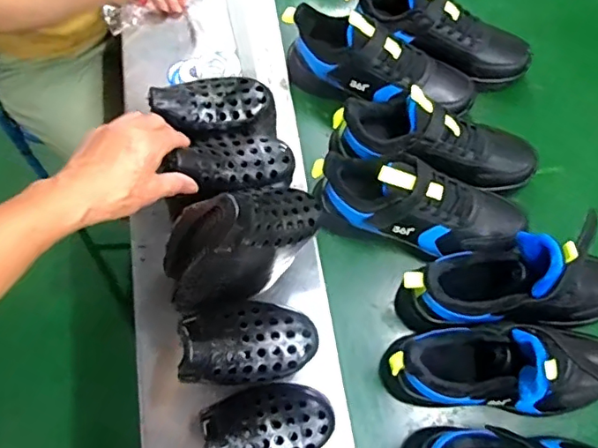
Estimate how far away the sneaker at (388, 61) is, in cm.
72.9
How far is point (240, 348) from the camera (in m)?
0.498
